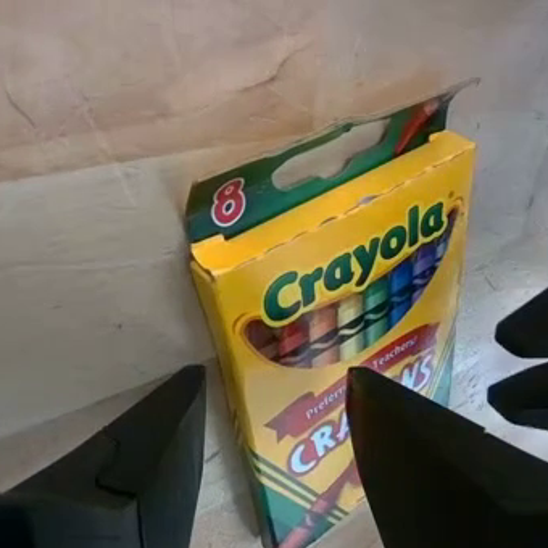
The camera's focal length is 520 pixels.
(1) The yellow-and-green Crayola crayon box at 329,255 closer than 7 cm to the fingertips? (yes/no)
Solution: yes
